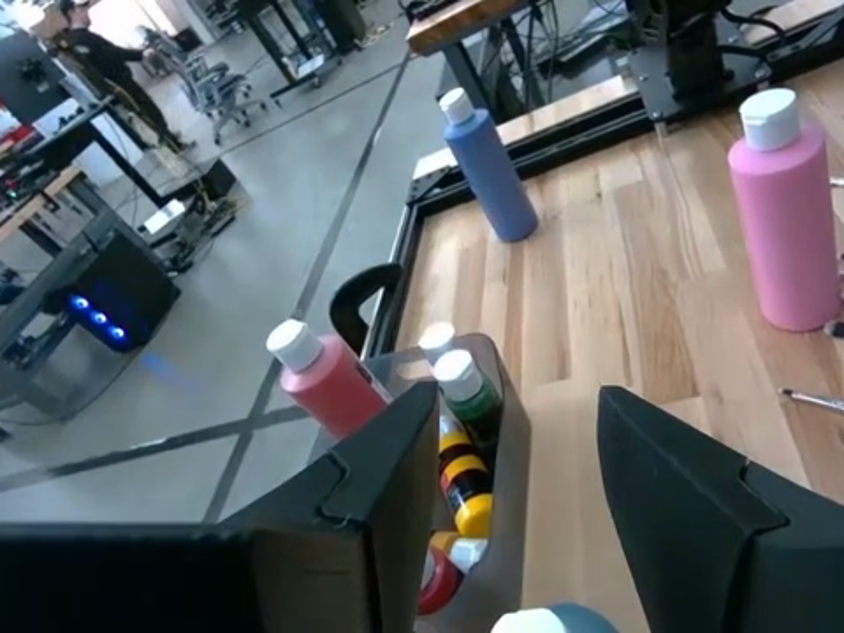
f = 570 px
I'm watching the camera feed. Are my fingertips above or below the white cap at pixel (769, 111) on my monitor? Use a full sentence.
In the picture, the fingertips are below the white cap at pixel (769, 111).

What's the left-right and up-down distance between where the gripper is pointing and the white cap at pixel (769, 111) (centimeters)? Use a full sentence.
To center the white cap at pixel (769, 111) on the tool axis, the gripper moves 14.8 centimeters to the right and 5.8 centimeters up.

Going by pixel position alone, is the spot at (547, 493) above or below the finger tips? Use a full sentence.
The spot at (547, 493) appears below the finger tips in the frame.

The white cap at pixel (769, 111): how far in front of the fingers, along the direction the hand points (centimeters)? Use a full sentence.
In the pointing direction, the distance still to close between the jaws and the white cap at pixel (769, 111) is 22.4 centimeters.

